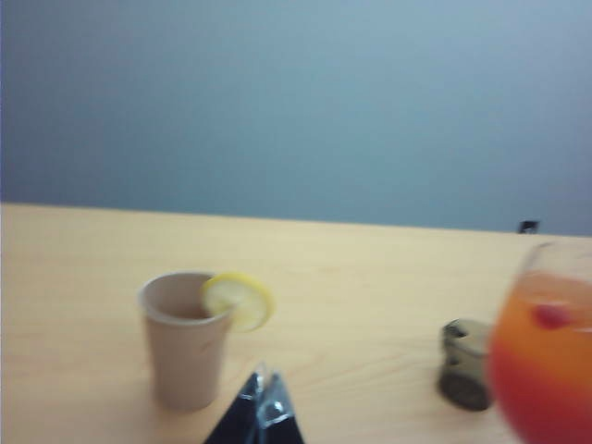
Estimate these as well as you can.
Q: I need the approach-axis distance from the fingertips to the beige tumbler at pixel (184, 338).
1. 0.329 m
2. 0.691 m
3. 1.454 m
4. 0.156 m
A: 4.
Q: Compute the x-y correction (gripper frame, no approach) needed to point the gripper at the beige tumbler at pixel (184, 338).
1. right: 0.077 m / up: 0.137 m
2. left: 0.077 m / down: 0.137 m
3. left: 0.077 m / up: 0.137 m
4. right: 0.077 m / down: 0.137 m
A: 2.
